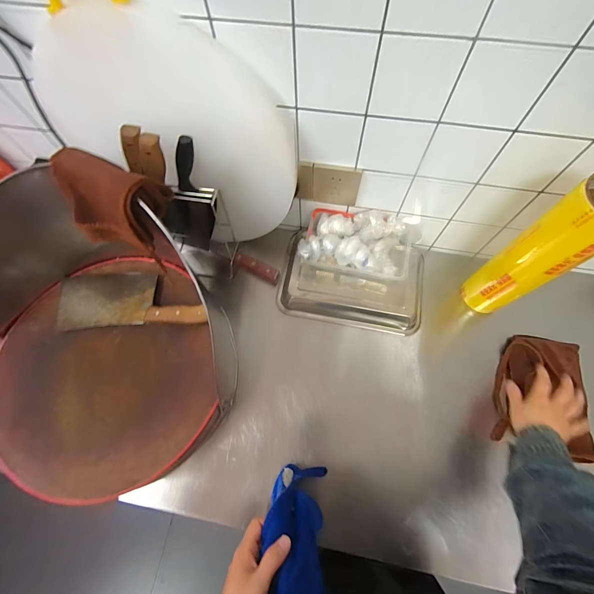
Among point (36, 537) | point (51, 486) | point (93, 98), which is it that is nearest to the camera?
point (93, 98)

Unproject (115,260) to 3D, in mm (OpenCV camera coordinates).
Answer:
(-383, -77, 644)

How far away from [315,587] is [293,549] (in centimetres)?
4.6

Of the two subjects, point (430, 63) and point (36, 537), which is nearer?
point (430, 63)

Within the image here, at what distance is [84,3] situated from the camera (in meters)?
0.369

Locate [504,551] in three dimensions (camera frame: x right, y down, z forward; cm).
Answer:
(33.9, 41.6, 50.1)

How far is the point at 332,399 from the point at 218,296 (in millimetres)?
449

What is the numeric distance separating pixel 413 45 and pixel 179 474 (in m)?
0.729

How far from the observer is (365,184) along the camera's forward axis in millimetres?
557

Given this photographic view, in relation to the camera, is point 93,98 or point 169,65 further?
point 93,98

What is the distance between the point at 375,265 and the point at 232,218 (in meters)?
0.301

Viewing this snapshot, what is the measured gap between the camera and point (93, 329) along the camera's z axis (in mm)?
584

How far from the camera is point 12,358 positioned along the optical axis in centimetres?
57.2

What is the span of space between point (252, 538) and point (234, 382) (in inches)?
10.55

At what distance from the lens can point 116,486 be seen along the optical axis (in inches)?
19.45

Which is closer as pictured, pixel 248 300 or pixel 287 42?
pixel 287 42

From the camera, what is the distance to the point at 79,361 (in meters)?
0.566

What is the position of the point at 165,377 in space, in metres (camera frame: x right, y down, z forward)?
(-0.232, 0.142, 0.539)

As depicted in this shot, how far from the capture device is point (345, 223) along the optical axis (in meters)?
0.595

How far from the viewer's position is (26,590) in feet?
4.134

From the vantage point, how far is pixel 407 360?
625 mm

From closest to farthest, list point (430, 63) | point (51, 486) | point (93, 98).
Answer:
point (430, 63)
point (93, 98)
point (51, 486)

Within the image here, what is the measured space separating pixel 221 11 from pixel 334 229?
1.183 ft
